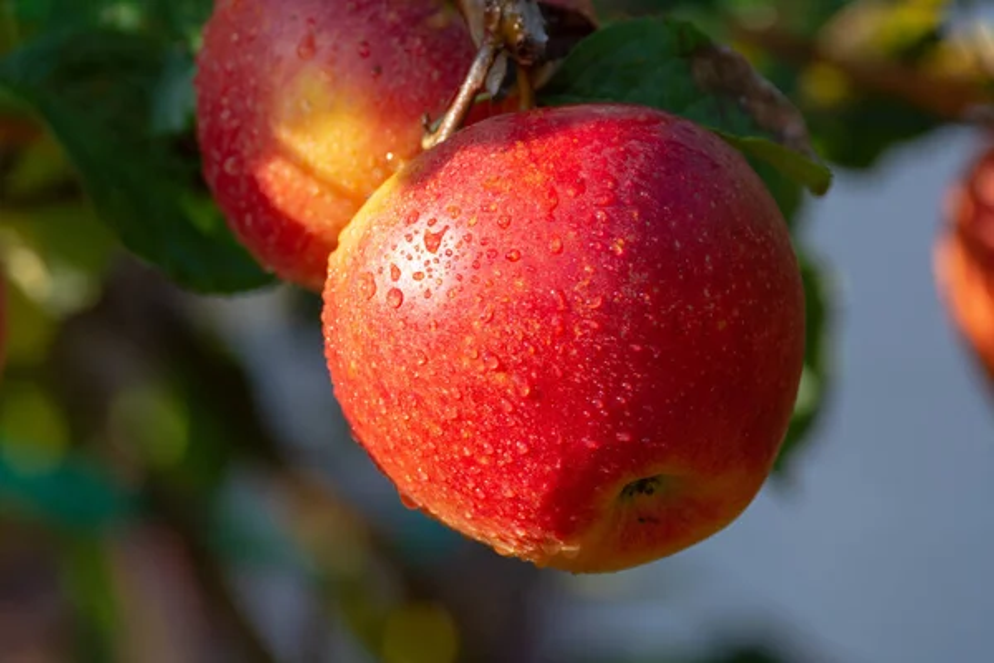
For a two-finger grasp, how wide is the large red apple in foreground seen at column 572, row 333? Measure in cm. No need to be exact. 7
Work out which of the green leaf seen at column 690, row 91 and the large red apple in foreground seen at column 572, row 333 is closer to the camera. large red apple in foreground
depth of the apple stem seen at column 463, row 96
Measure in cm. No need to be exact. 32
